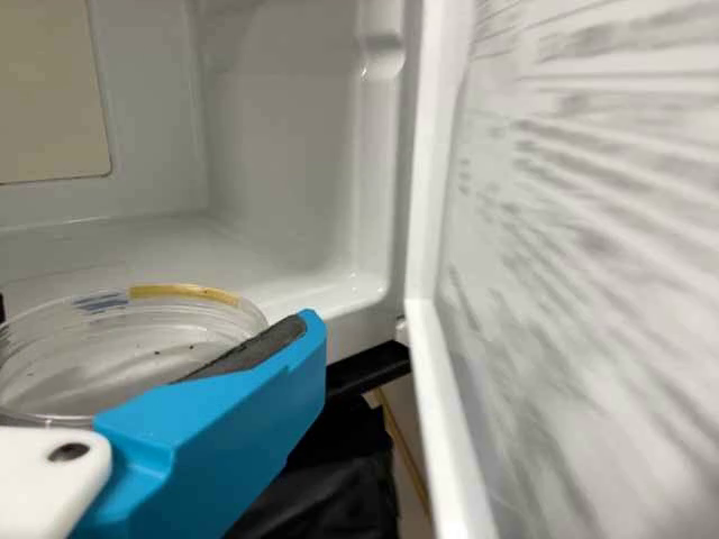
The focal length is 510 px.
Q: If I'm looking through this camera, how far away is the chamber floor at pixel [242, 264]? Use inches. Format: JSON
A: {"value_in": 14.6}
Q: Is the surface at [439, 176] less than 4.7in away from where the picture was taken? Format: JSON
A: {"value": false}
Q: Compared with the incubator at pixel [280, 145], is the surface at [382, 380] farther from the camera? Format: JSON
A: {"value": false}
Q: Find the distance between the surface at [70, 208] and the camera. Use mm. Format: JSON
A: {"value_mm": 435}
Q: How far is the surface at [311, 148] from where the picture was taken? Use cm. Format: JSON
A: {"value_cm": 34.5}
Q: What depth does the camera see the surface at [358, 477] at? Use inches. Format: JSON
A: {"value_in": 10.7}
